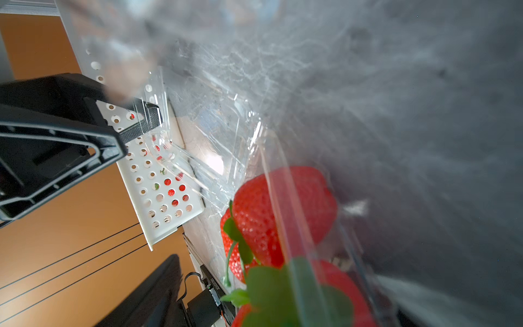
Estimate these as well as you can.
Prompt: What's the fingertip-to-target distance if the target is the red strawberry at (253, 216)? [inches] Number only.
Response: 1.3

